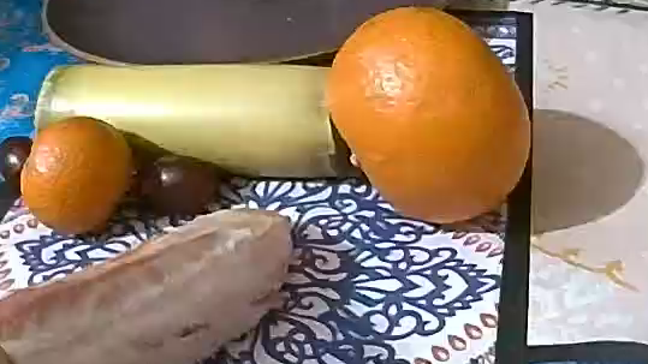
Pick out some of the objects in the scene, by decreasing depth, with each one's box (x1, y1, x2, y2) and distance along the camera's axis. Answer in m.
- yellow-green cylinder: [35, 64, 352, 178]; 0.223 m
- orange fruit: [19, 117, 135, 234]; 0.213 m
- orange fruit: [327, 7, 531, 223]; 0.184 m

